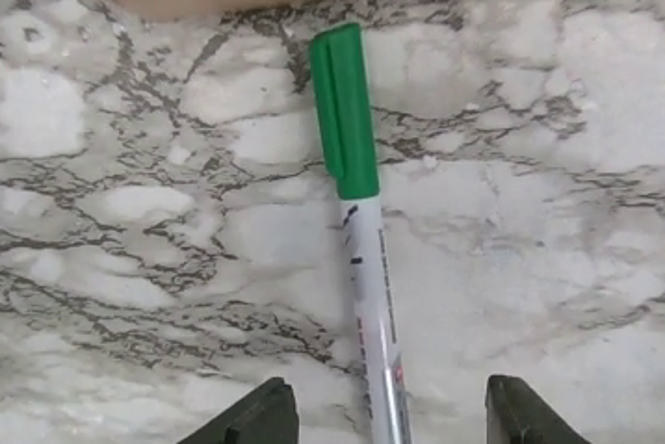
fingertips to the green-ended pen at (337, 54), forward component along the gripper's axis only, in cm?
7.2cm
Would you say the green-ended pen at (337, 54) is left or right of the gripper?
left
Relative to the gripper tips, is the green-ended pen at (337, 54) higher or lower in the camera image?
higher
